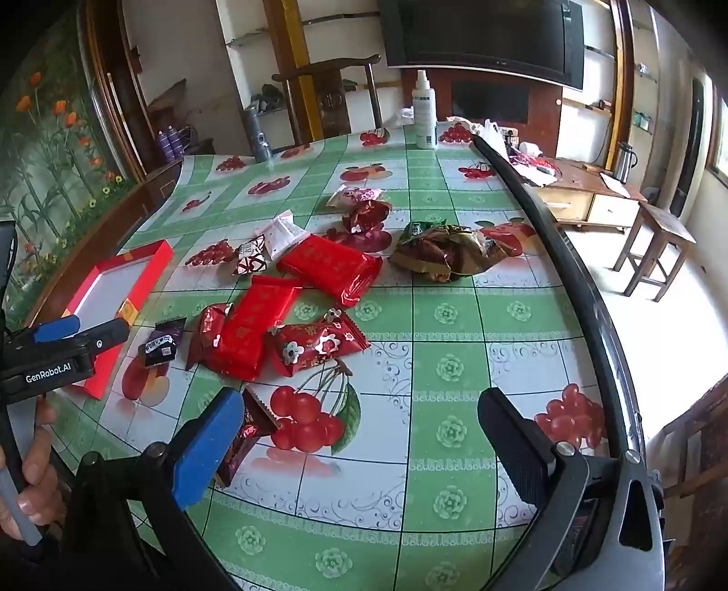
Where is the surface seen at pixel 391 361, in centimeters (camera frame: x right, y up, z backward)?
(2.4, -4.1, -21.0)

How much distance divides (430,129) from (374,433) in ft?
1.81

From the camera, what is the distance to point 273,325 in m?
0.24

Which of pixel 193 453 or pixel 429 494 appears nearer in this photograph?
pixel 193 453

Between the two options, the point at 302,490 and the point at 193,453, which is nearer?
the point at 193,453

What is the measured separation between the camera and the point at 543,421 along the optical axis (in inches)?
6.11

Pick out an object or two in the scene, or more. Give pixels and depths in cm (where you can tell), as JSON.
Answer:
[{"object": "box", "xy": [116, 291]}, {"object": "table", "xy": [455, 409], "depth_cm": 17.7}]

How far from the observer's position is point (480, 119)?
1.31 meters

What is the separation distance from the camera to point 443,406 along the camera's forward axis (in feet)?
0.59

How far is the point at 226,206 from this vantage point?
1.508ft

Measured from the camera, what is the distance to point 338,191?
0.38 metres

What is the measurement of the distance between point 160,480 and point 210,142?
202.8 centimetres

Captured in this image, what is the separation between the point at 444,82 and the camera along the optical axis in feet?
3.82

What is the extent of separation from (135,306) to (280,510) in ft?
1.05

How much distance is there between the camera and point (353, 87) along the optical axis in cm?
121.8

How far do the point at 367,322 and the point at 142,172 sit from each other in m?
1.66

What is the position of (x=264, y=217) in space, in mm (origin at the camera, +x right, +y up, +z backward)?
(-145, 138, -393)
